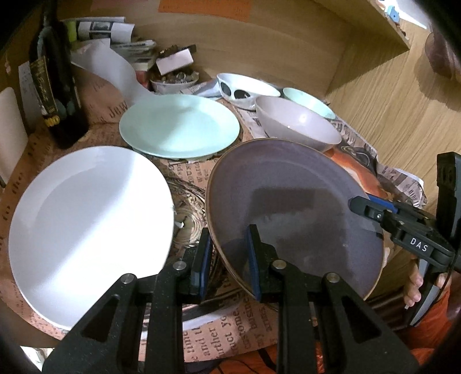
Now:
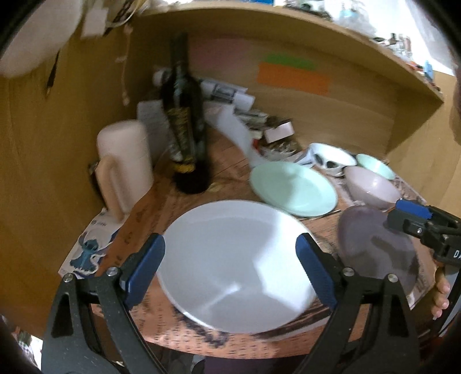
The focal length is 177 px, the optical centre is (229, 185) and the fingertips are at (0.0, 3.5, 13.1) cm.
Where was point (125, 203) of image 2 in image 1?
[4, 175]
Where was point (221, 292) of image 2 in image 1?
[57, 266]
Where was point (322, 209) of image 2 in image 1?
[213, 148]
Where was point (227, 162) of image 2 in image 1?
[99, 104]
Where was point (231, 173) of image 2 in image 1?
[103, 115]
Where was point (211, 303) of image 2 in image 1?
[46, 279]
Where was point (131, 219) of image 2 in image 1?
[8, 191]
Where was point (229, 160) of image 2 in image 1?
[101, 101]
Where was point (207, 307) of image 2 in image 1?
[42, 284]
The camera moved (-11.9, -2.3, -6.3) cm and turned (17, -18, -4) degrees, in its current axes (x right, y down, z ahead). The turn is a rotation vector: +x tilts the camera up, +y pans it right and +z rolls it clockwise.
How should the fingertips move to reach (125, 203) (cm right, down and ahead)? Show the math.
Same point in image 1: (4, 175)
Lens distortion: too large to triangulate
Depth ≈ 24.8 cm
Right of the camera ≈ -16.7 cm
Down from the camera ≈ 2.9 cm
Offset = (right, down, depth) - fingertips = (-16.7, 2.9, 24.8) - (0.0, 3.5, 13.1) = (-16.7, -0.6, 11.7) cm
Between the fingers? no
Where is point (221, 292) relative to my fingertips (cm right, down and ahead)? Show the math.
Same point in image 1: (57, 266)
Lens distortion: too large to triangulate
Depth ≈ 16.9 cm
Right of the camera ≈ -0.9 cm
Down from the camera ≈ 11.8 cm
Offset = (right, down, depth) - fingertips = (-0.9, 11.8, 16.9) - (0.0, 3.5, 13.1) = (-0.9, 8.3, 3.8) cm
Between the fingers? no
